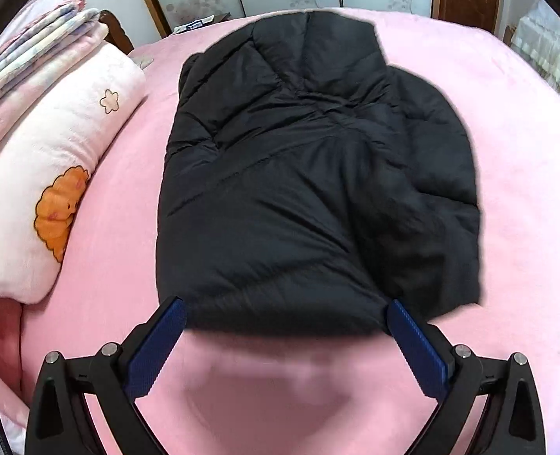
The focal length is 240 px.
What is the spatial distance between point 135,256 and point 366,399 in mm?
281

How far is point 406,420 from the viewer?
12.4cm

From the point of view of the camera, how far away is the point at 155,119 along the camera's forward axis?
39.5 cm

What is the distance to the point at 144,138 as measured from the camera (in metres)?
0.37

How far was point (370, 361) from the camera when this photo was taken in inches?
6.20

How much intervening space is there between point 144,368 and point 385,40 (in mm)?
752

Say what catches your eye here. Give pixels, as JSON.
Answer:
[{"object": "pink bed sheet", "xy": [527, 208]}, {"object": "black puffer jacket", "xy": [308, 184]}]

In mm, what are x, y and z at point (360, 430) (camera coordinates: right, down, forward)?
(63, 161, 133)

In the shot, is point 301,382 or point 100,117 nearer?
point 301,382

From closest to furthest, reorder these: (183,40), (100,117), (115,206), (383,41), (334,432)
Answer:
(334,432)
(115,206)
(100,117)
(383,41)
(183,40)

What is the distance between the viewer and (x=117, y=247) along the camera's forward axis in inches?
10.29

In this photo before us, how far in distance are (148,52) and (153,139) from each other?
33.21 inches

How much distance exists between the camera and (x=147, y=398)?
17.0cm

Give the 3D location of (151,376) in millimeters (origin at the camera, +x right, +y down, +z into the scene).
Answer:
(-47, 54, 66)

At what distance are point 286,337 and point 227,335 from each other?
0.176 feet

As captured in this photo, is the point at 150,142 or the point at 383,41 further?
the point at 383,41

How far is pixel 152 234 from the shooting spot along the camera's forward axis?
0.857 ft

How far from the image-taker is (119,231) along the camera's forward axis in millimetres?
273
